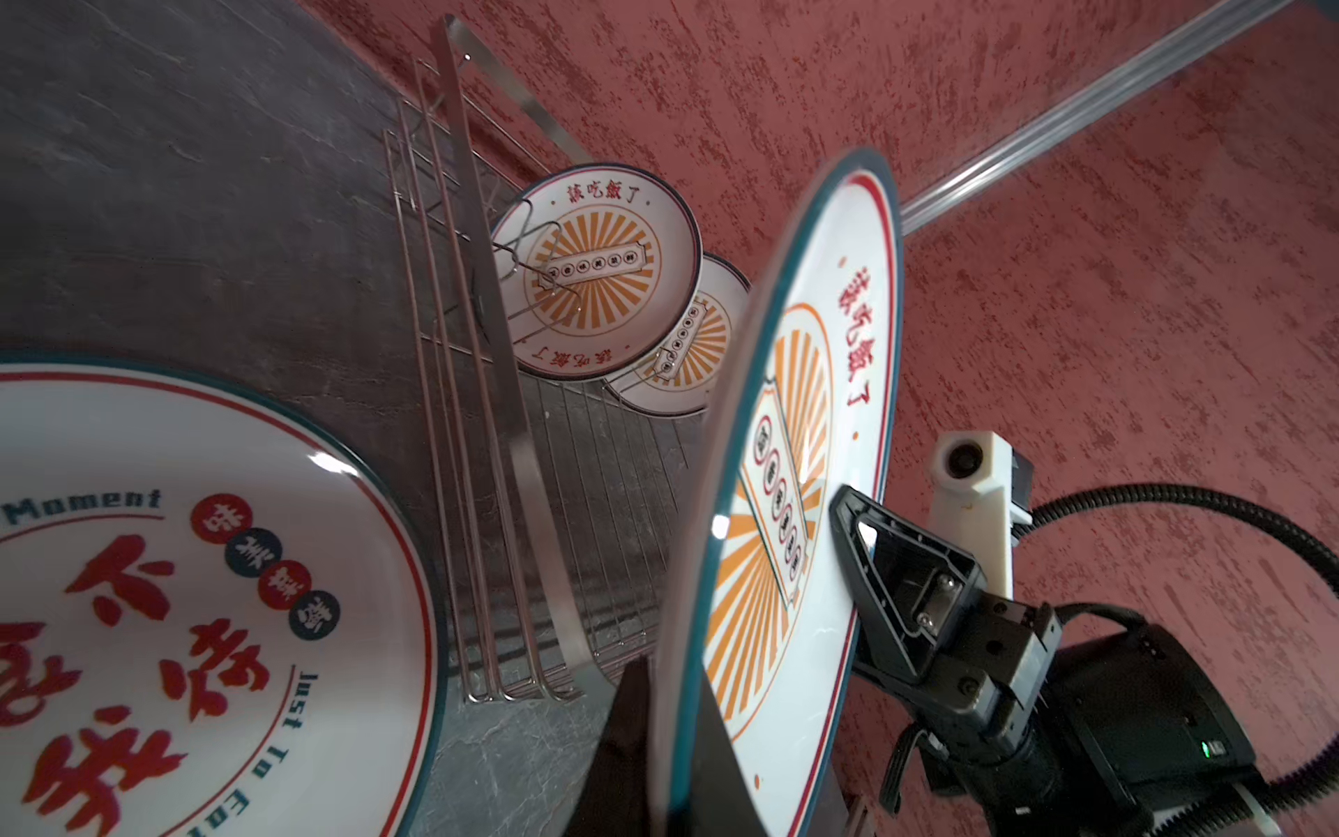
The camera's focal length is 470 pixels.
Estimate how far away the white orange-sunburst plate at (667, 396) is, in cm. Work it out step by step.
Real size ~ 16.8 cm
Edges: (641, 411), (745, 279)
Apparent size = sqrt((745 - 641)**2 + (411 - 279)**2) = 168 px
Depth = focal length * real size / apparent size = 470 * 16.8 / 168 = 47.0 cm
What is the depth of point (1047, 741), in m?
0.23
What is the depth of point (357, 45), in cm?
40.9
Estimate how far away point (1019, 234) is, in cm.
73.0
